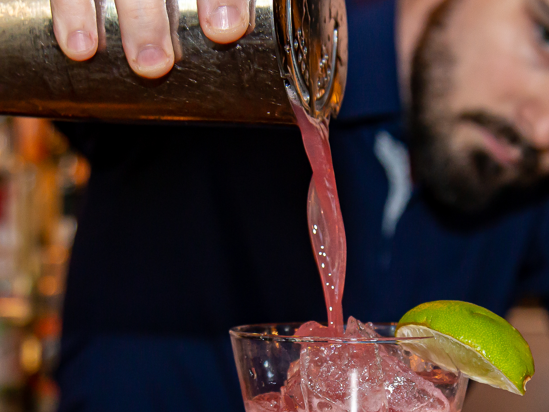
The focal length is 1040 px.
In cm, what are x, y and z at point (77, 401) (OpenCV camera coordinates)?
(-32, 32, 172)

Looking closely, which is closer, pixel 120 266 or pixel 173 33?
pixel 173 33

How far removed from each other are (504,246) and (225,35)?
3.66ft

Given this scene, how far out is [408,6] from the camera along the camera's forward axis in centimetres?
185

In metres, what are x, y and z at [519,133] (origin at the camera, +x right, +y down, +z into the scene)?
(0.38, -0.11, 1.59)

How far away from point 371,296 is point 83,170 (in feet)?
3.88

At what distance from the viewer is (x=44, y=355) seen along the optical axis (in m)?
2.53

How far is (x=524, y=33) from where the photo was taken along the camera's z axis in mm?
1582

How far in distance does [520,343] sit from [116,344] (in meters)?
1.04

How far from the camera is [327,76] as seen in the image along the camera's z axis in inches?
37.2

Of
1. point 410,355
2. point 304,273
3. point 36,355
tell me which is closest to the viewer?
point 410,355

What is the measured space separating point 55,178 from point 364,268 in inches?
48.4

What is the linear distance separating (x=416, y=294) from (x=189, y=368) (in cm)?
39

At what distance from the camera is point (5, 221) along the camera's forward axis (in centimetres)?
247

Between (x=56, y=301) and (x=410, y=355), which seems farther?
(x=56, y=301)

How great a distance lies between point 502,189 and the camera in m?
1.63

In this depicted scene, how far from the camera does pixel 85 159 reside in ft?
5.40

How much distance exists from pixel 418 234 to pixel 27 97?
951 mm

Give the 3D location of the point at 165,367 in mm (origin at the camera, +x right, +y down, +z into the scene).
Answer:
(-178, 265, 1713)

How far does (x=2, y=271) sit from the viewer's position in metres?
2.49

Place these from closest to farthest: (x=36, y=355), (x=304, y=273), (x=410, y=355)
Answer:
(x=410, y=355), (x=304, y=273), (x=36, y=355)

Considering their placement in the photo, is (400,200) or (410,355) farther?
(400,200)

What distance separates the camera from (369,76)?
5.65 feet
